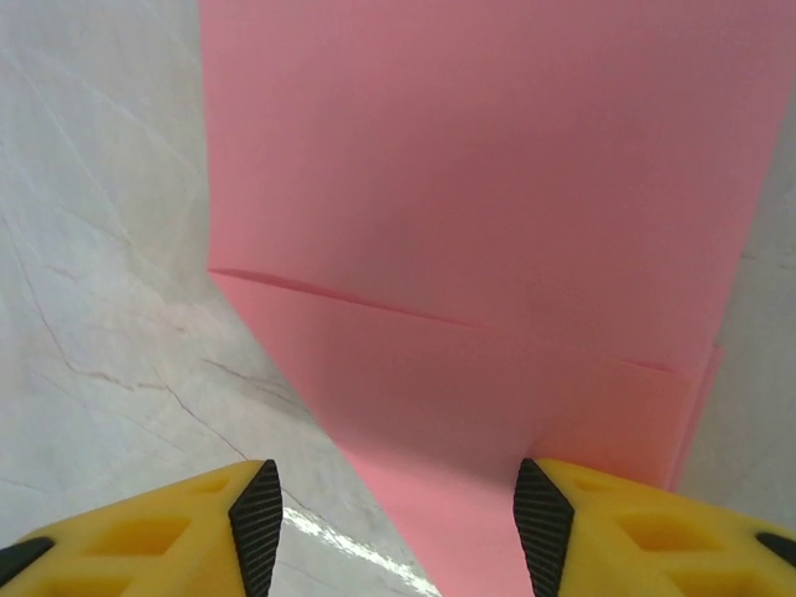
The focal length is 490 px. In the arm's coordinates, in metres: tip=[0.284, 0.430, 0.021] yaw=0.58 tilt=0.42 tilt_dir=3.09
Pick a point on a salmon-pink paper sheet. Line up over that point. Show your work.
Salmon-pink paper sheet: at (481, 205)
Where the gripper would land: (411, 466)
Offset right in the image ≈ 0.014 m
Offset up in the image ≈ 0.052 m
Image right, in the arm's axes = (cos(yaw), sin(yaw)) = (cos(0.58), sin(0.58)) = (0.836, 0.548)
Image up, in the arm's axes = (-sin(yaw), cos(yaw)) = (-0.548, 0.836)
Move = offset right * image right + offset up * image up = 0.014 * (0.836, 0.548) + 0.052 * (-0.548, 0.836) = (-0.017, 0.051) m
Goal = tip + move = (0.284, 0.430) + (-0.017, 0.051) = (0.267, 0.481) m
Distance to move = sqrt((-0.017)^2 + 0.051^2) = 0.054 m
Already lined up (within 0.02 m)? 0.054 >= 0.02, so no
